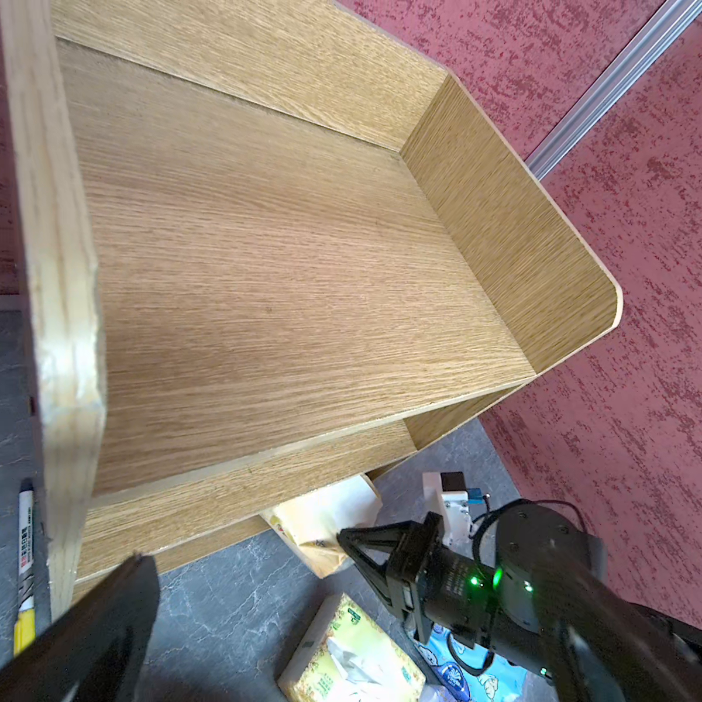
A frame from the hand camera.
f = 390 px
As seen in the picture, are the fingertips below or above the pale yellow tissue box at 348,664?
Above.

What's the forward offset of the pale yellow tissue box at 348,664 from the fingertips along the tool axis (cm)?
14.9 cm.

